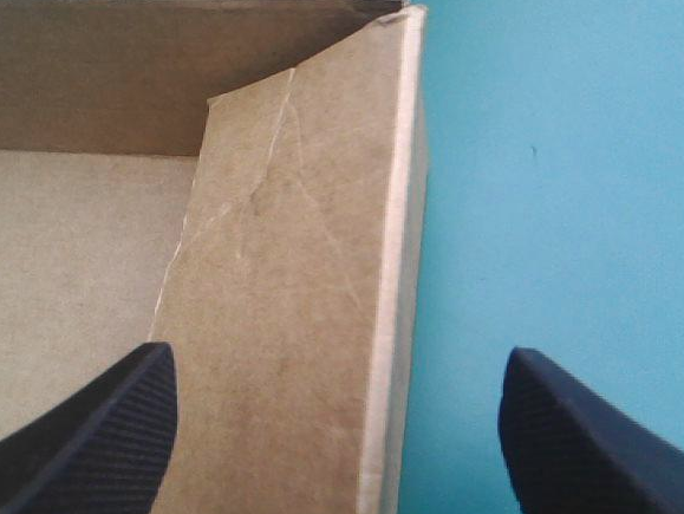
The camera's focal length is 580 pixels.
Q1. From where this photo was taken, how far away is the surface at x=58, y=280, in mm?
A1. Roughly 264 mm

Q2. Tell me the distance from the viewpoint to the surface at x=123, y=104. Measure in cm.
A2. Roughly 23.7 cm

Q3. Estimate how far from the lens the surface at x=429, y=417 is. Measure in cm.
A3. Roughly 23.0 cm

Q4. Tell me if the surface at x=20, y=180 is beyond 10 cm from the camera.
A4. Yes

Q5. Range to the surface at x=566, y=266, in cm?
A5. Roughly 24.3 cm

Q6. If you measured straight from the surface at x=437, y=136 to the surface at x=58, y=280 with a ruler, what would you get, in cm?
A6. Roughly 18.5 cm

